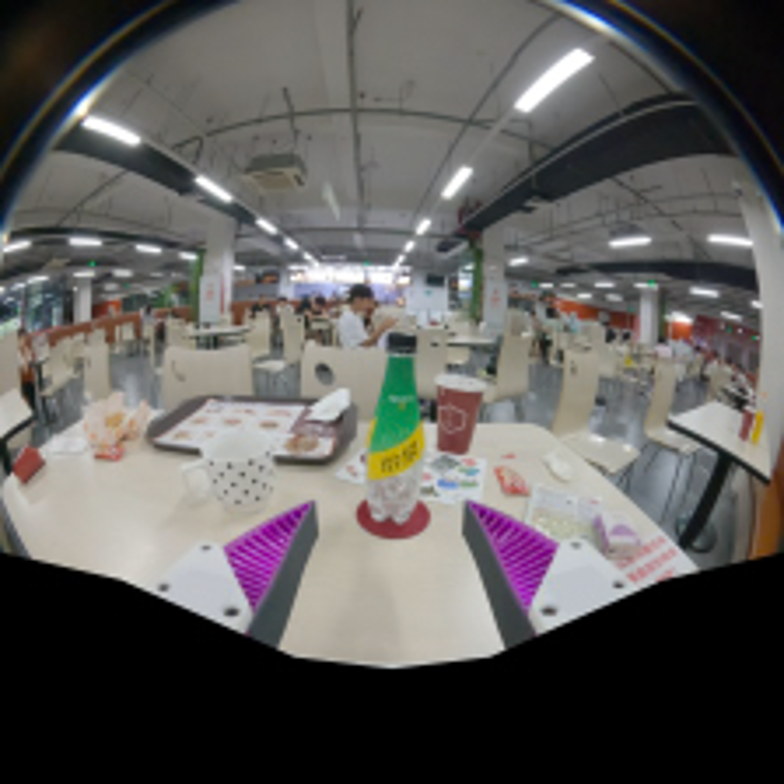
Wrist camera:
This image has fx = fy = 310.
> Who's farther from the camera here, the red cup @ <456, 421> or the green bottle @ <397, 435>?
That's the red cup.
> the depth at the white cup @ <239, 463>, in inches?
Its depth is about 11.6 in.
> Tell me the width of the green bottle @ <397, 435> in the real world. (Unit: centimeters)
That'd be about 5.1 cm.
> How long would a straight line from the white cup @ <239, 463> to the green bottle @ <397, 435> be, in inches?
6.8 in
